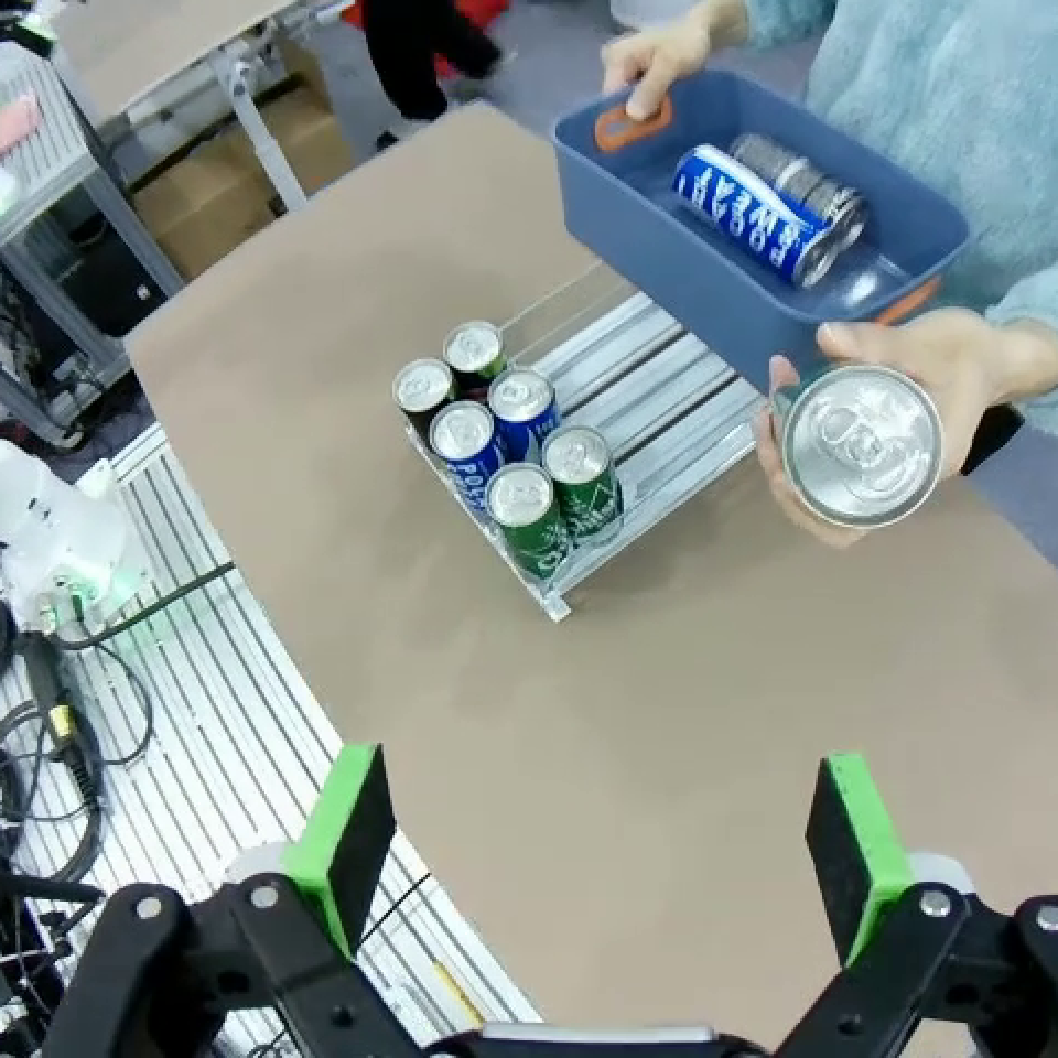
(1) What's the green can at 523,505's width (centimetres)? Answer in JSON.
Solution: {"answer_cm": 4.7}
